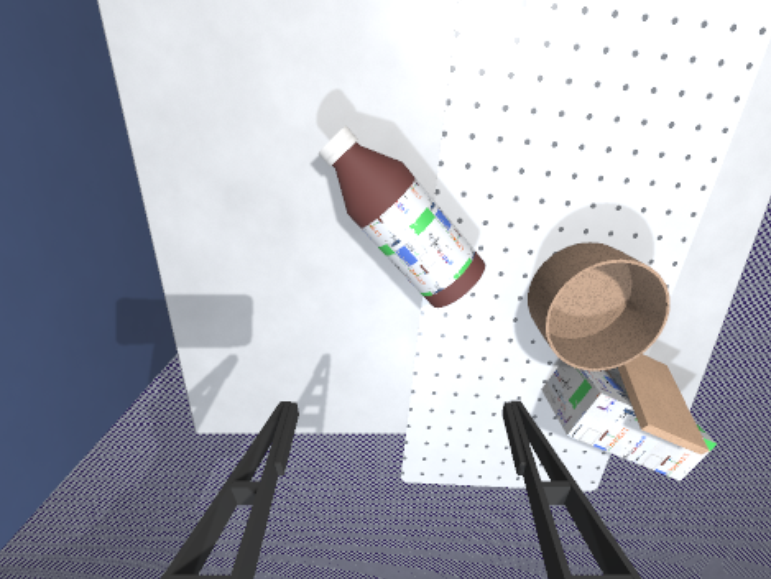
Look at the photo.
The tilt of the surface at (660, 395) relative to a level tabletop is 72 deg.
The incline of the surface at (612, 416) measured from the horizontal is 0 deg.
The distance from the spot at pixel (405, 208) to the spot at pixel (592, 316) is 22.9 cm.
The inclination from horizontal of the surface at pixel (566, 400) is 90 deg.
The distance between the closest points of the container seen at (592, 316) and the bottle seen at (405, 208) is 5.9 cm.
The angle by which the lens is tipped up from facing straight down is 22 deg.
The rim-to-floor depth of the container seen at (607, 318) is 5.4 cm.
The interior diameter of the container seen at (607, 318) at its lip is 10.0 cm.
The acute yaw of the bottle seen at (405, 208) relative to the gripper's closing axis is 49 deg.
